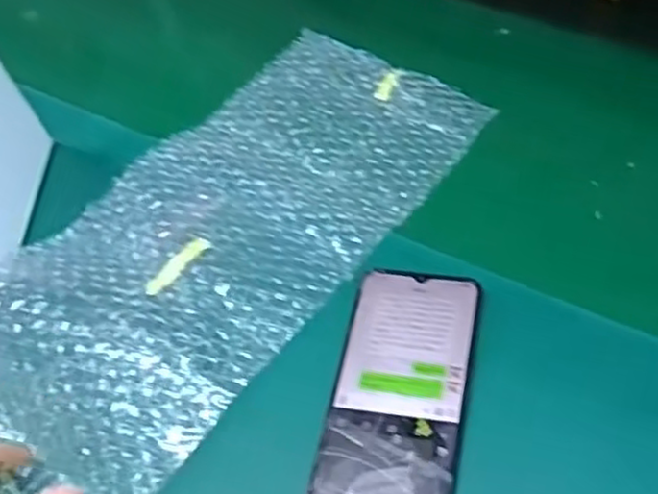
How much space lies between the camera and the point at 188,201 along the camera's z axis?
495mm

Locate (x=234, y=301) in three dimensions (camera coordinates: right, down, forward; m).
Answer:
(-0.053, 0.032, 0.431)

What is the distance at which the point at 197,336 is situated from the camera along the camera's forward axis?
41.8 cm

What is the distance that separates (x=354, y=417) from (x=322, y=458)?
0.03 meters

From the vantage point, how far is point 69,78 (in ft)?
3.73

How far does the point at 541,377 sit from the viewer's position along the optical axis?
0.40 meters

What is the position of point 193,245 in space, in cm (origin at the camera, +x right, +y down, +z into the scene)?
(-8.2, 0.0, 46.2)

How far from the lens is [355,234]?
46.4 centimetres

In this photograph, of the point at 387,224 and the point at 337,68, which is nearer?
the point at 387,224

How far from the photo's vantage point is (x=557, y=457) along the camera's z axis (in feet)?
1.21

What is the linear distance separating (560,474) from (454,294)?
0.12m

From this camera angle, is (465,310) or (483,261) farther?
(483,261)

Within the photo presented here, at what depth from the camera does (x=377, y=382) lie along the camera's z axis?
39.5 cm

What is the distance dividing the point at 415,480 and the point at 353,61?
347 millimetres

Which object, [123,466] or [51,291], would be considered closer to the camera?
[123,466]

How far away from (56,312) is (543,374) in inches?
10.94

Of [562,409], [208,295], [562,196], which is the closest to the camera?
[562,409]

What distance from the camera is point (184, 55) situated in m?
1.15

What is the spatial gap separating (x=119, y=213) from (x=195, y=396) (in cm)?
16.0

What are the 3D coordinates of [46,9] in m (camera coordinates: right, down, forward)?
(-0.390, -0.334, 1.089)

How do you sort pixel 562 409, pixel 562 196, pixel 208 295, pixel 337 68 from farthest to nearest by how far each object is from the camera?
pixel 562 196
pixel 337 68
pixel 208 295
pixel 562 409

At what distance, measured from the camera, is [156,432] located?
395 mm

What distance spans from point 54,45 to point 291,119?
70.1 cm
